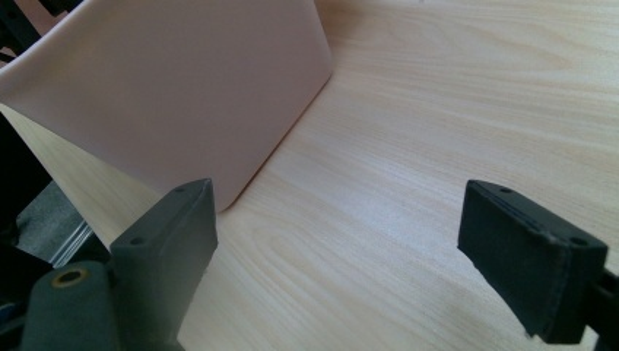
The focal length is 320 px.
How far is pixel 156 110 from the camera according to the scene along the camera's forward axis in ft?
0.442

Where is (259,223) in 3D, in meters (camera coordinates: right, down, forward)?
(-0.029, 0.028, 0.190)

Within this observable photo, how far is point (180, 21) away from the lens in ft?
0.415

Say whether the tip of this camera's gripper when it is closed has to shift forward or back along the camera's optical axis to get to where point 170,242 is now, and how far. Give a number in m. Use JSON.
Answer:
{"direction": "back", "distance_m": 0.045}

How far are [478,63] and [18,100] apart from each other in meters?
0.217

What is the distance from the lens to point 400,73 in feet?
0.672

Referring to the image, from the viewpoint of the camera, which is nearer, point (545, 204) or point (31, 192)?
point (545, 204)

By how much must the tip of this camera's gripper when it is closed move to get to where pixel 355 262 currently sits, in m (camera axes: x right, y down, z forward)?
(0.015, 0.035, 0.047)

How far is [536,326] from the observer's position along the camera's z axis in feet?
0.237

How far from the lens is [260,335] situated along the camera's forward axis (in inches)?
6.26

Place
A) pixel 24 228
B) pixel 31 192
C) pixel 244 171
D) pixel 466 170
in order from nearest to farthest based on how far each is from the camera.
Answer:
pixel 466 170
pixel 244 171
pixel 31 192
pixel 24 228

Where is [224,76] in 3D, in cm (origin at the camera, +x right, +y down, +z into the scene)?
(-4.1, -4.8, 15.4)

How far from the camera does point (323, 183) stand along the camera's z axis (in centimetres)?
18.7

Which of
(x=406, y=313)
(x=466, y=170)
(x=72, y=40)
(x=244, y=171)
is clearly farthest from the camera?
(x=244, y=171)

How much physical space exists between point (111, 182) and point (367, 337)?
0.776 ft

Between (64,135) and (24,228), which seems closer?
(64,135)

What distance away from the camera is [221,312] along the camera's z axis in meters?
0.173

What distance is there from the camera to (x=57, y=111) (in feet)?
0.358

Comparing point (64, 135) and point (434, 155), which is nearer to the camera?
point (64, 135)

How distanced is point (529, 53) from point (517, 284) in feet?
0.520

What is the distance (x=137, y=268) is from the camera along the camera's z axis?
0.061 meters

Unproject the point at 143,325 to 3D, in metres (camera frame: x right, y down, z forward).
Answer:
(-0.033, 0.030, 0.064)

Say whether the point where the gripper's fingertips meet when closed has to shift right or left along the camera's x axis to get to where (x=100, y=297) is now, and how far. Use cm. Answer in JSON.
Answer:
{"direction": "left", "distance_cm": 4.3}

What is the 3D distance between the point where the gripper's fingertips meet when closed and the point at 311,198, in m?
0.073

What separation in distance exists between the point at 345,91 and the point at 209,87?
0.321 feet

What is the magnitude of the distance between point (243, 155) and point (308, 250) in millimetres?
67

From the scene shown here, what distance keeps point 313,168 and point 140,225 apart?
133 mm
